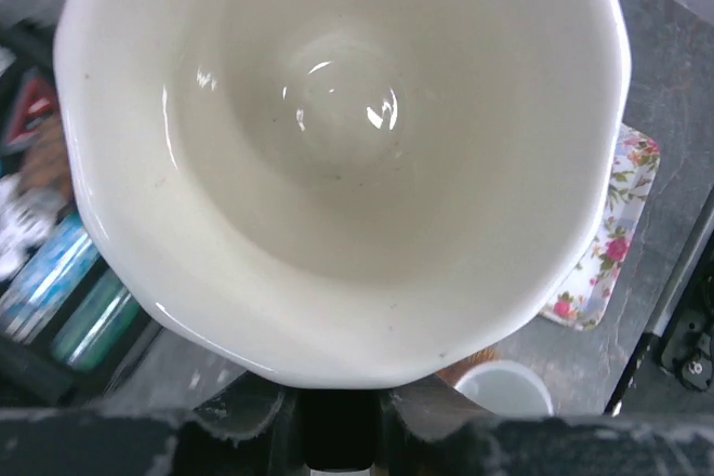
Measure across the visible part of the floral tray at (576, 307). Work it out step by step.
Physical span ≈ 21.4 cm
Opposite edges: (567, 325), (648, 137)
Apparent span = sqrt((648 - 567)^2 + (325 - 137)^2) = 205 px
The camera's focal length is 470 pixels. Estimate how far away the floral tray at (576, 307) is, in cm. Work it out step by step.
Distance from the camera = focal length * physical span / apparent span = 470 * 21.4 / 205 = 49.1 cm
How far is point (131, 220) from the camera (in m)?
0.078
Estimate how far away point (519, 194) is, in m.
0.085
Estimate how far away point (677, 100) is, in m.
0.492
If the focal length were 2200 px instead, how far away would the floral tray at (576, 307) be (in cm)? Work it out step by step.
Distance from the camera = focal length * physical span / apparent span = 2200 * 21.4 / 205 = 229.7 cm
